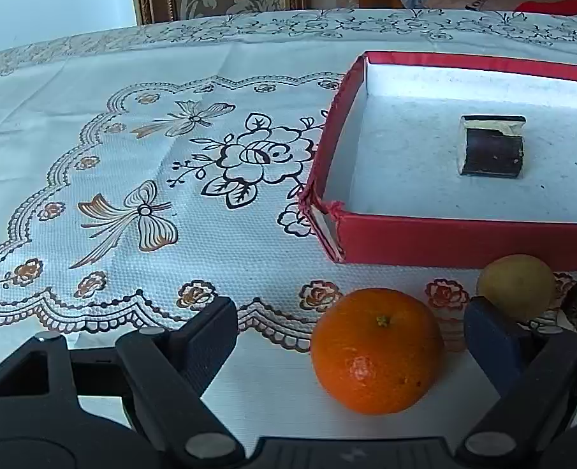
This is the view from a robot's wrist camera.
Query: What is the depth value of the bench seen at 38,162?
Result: 309mm
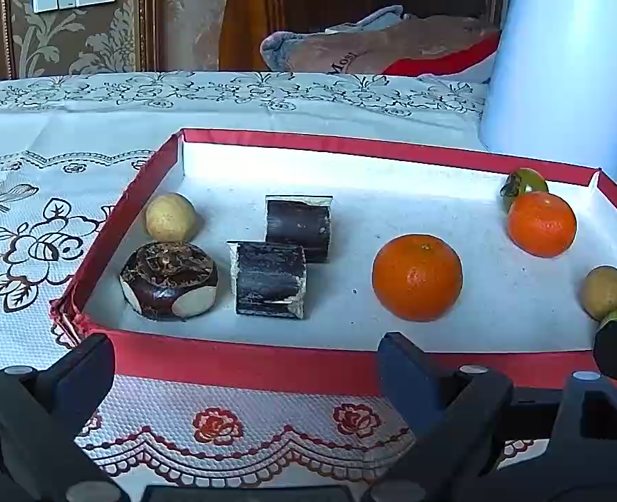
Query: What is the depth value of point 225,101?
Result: 497mm
